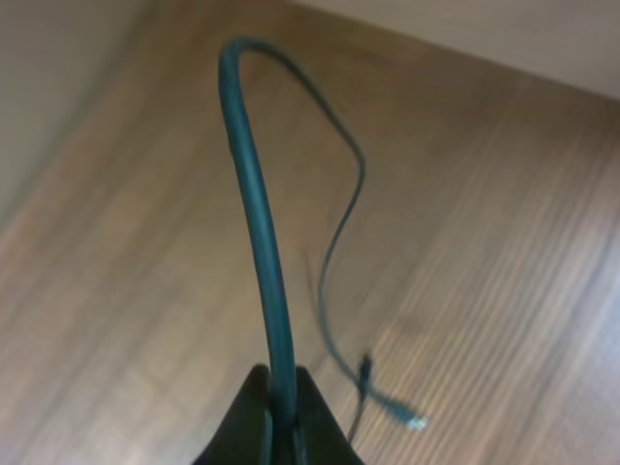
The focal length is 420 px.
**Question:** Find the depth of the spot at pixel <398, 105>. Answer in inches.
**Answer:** 18.9 inches

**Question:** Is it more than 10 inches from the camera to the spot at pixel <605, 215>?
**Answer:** yes

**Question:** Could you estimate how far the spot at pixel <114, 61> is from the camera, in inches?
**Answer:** 23.3 inches

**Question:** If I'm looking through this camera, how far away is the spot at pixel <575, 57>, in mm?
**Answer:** 415 millimeters

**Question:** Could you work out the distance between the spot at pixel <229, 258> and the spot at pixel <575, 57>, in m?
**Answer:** 0.400 meters

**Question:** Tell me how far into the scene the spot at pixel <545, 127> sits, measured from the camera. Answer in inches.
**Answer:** 17.2 inches

